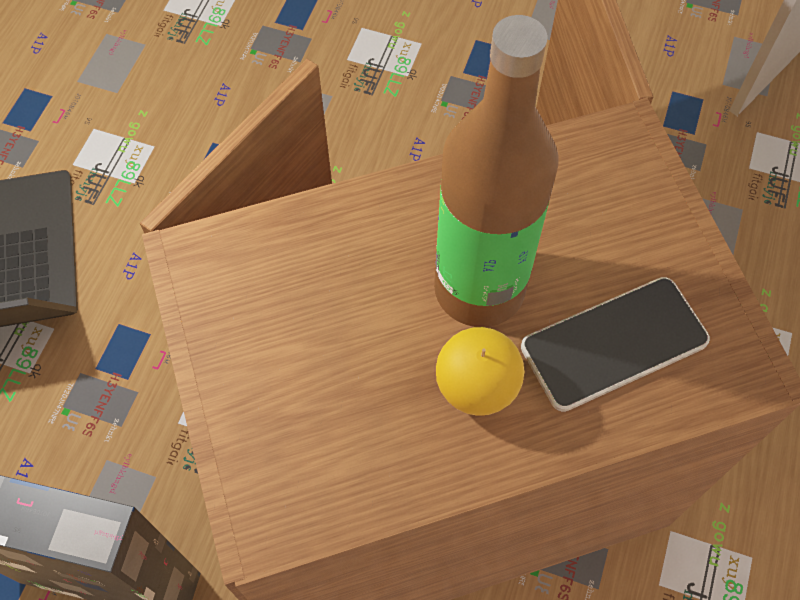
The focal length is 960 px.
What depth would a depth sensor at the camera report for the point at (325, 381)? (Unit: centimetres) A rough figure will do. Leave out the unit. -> 76
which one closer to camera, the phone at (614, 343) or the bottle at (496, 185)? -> bottle
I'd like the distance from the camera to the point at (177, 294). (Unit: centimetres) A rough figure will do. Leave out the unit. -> 80
